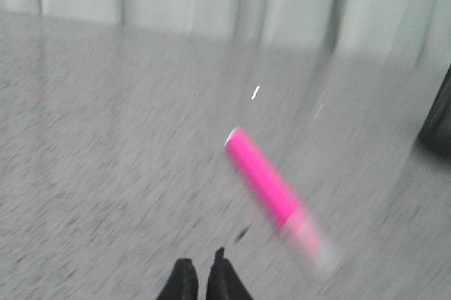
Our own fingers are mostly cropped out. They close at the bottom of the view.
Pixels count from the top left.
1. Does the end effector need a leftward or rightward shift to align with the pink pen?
Right.
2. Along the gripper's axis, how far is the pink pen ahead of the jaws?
~4.7 inches.
